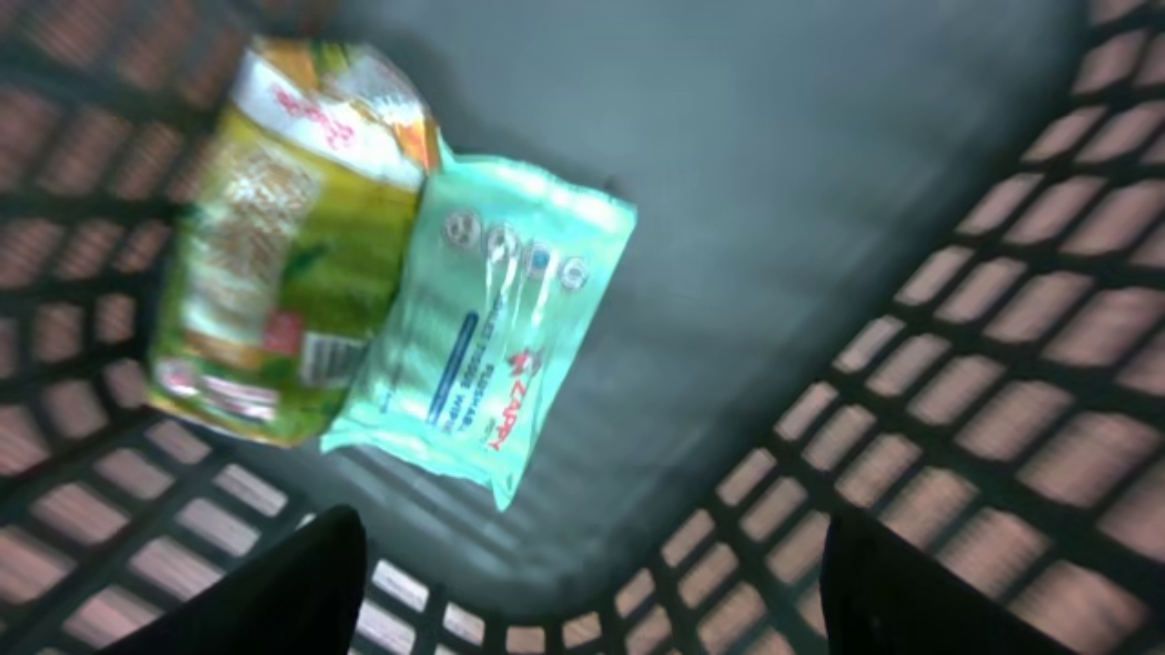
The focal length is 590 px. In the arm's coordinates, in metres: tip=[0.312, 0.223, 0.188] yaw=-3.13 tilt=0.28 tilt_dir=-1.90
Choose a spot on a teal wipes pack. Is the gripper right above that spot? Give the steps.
Teal wipes pack: at (485, 312)
Spot straight below the gripper: (549, 346)
Error right in the picture ≈ -0.025 m
Error up in the picture ≈ 0.015 m
Picture right, in the arm's axes = (cos(yaw), sin(yaw)) = (cos(-3.13), sin(-3.13)) = (-1.000, -0.012)
Picture up, in the arm's axes = (-sin(yaw), cos(yaw)) = (0.012, -1.000)
Move = error right * picture right + error up * picture up = -0.025 * (-1.000, -0.012) + 0.015 * (0.012, -1.000) = (0.025, -0.015) m
Goal = tip + move = (0.312, 0.223) + (0.025, -0.015) = (0.337, 0.208) m
Distance to move = sqrt(0.025^2 + (-0.015)^2) = 0.029 m
Lined up (within 0.02 m)? 0.029 >= 0.02, so no
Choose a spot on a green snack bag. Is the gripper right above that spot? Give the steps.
Green snack bag: at (273, 237)
Spot straight below the gripper: (549, 346)
Error right in the picture ≈ -0.094 m
Error up in the picture ≈ 0.043 m
Picture right, in the arm's axes = (cos(yaw), sin(yaw)) = (cos(-3.13), sin(-3.13)) = (-1.000, -0.012)
Picture up, in the arm's axes = (-sin(yaw), cos(yaw)) = (0.012, -1.000)
Move = error right * picture right + error up * picture up = -0.094 * (-1.000, -0.012) + 0.043 * (0.012, -1.000) = (0.095, -0.042) m
Goal = tip + move = (0.312, 0.223) + (0.095, -0.042) = (0.407, 0.181) m
Distance to move = sqrt(0.095^2 + (-0.042)^2) = 0.104 m
Lined up (within 0.02 m)? 0.104 >= 0.02, so no
